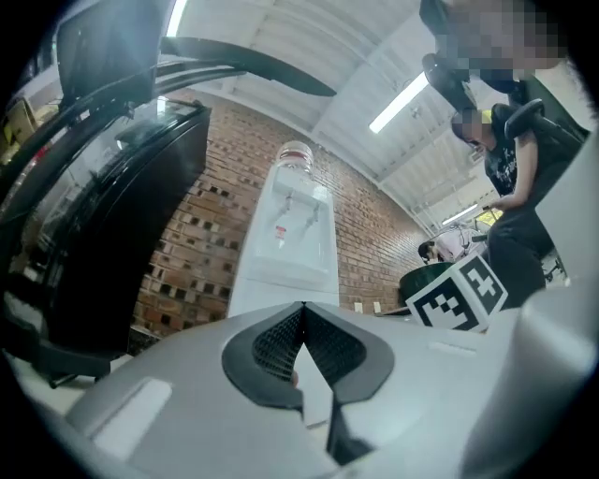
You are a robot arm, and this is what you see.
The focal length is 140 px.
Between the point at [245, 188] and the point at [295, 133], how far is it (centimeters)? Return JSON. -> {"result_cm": 133.1}
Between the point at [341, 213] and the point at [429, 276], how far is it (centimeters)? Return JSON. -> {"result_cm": 106.9}
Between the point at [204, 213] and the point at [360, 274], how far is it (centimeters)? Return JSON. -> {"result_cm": 119.8}
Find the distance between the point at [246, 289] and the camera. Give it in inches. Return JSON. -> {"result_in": 11.5}
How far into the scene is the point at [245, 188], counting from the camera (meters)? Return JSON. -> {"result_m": 0.877}
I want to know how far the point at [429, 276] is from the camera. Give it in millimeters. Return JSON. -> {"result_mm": 1058}
